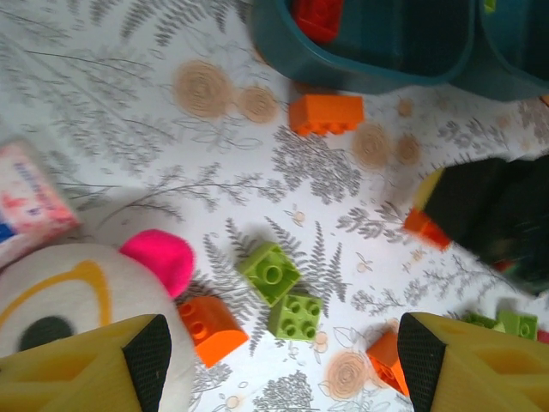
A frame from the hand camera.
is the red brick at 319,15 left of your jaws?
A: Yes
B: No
B
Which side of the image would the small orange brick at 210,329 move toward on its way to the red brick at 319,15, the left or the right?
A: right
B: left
A
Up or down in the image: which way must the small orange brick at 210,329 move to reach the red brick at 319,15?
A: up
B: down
A
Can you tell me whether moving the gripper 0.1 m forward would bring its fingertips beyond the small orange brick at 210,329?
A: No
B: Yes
B
